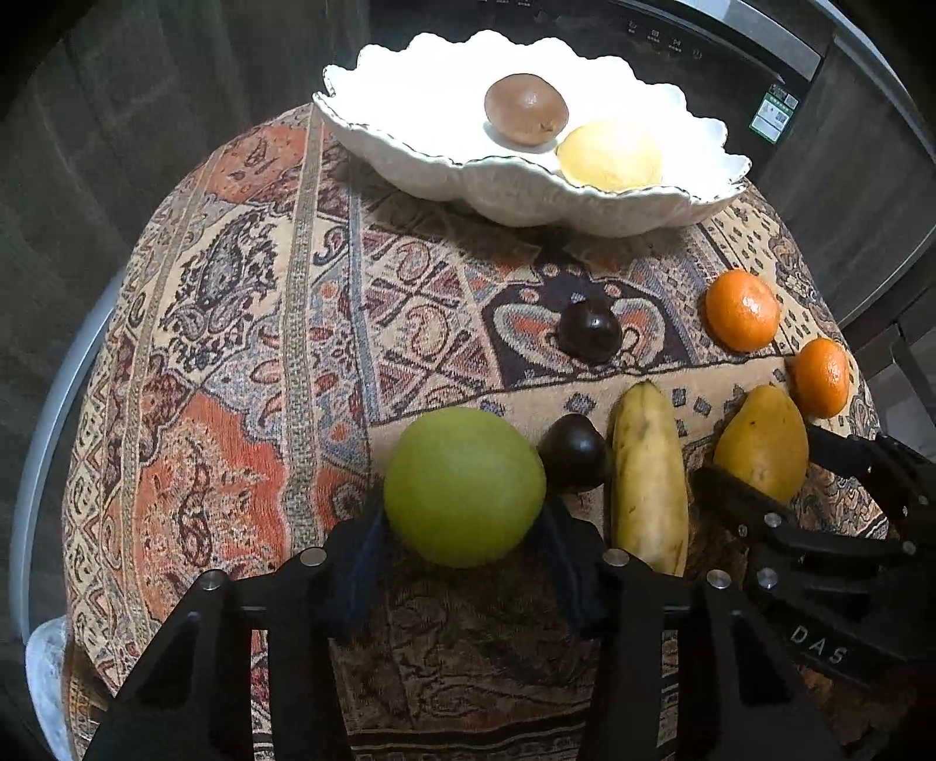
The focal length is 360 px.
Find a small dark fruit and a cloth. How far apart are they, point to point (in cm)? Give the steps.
Small dark fruit: pixel (573, 450), depth ≈ 11.1 cm
Cloth: pixel (297, 307), depth ≈ 15.8 cm
Offset in the image plane ≈ 13.1 cm
Depth offset = 15.8 - 11.1 = 4.7 cm
Total distance = sqrt(offset in the image plane^2 + depth offset^2) = sqrt(13.1^2 + 4.7^2) = 13.9 cm
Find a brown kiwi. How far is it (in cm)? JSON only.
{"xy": [525, 106], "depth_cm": 17.5}
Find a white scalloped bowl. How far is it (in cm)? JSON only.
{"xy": [408, 112], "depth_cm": 20.0}
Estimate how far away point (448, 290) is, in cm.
16.4
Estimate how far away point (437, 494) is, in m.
0.084
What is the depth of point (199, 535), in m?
0.113
